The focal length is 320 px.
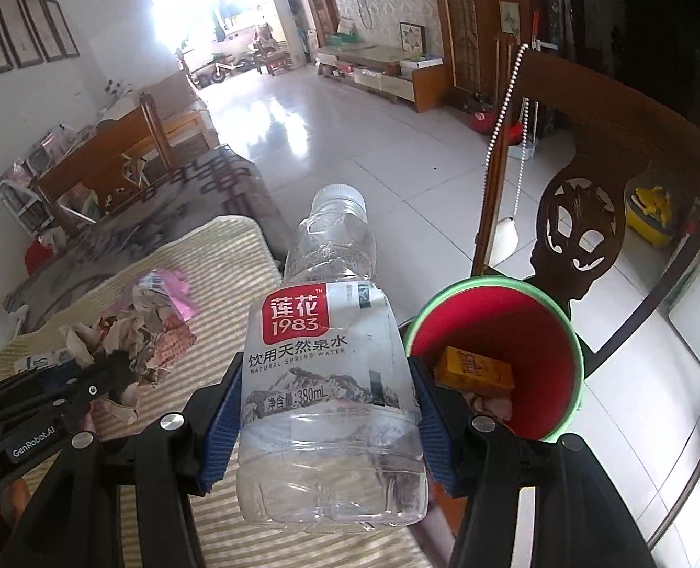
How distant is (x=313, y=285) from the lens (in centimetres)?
12.0

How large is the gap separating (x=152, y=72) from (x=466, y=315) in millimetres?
3873

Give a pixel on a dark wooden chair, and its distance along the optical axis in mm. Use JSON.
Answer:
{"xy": [583, 222], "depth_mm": 412}

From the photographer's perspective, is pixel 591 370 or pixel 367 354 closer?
pixel 367 354

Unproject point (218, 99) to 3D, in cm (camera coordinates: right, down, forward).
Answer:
(-186.2, -268.8, 382.6)

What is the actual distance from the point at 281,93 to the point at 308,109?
88.5 centimetres

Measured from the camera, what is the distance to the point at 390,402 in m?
0.09

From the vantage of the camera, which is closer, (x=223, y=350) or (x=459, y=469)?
(x=459, y=469)

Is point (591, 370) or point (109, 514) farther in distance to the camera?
point (591, 370)

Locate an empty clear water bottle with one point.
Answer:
[327, 374]

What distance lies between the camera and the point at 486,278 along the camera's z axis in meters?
0.41

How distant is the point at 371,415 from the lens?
0.287 feet

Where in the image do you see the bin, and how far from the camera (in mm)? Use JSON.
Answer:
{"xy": [499, 343], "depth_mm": 493}

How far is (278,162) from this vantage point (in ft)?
6.98

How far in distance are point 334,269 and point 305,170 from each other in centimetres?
200.8

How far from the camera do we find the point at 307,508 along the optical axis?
7.1cm

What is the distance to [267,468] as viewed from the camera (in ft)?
0.26

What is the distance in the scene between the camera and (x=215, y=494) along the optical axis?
0.23 metres

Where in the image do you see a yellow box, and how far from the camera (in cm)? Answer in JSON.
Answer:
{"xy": [476, 374], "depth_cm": 47.7}

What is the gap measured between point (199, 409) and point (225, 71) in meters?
5.77

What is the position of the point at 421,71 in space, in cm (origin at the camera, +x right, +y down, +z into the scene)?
(57.7, -160.7, 202.3)
